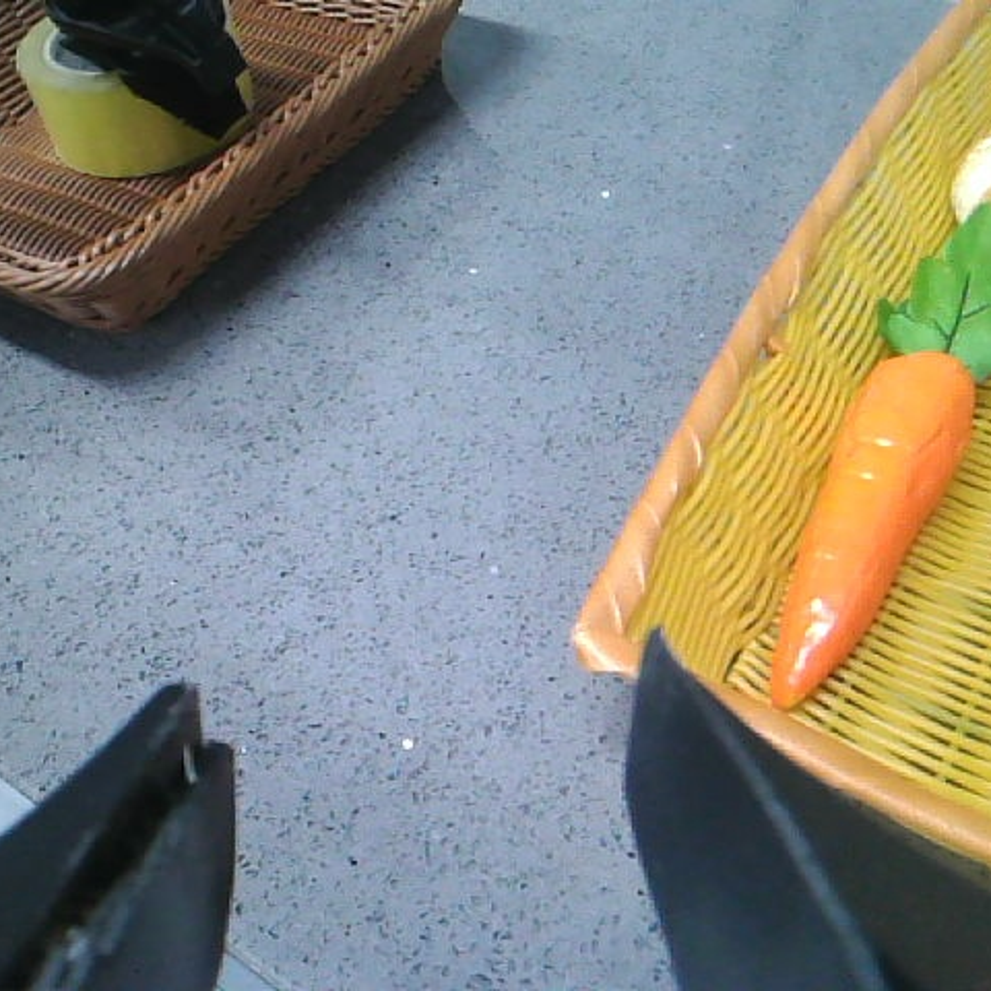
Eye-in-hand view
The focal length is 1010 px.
> How far does the brown basket at (93, 252) sit to either side of the jaws in centimeters?
left 12.6 cm
> From the gripper's perspective, how far above or below its aim is the brown basket at (93, 252) in centimeters?
up 1.1 cm
> Given the gripper's current pointing direction, how far ahead of the fingertips is the yellow basket at (942, 721) in centimeters?
16.2 cm
> In the approach direction, what's the distance between the fingertips and the toy carrot in centimeters?
22.0 cm
> Operator check: the yellow basket at (942, 721) left or right of TCP?
right
> how far in front of the tool tip is the brown basket at (93, 252), along the approach
Measure in centimeters.
30.5 cm
> Would you say the toy carrot is left or right of the gripper?
right
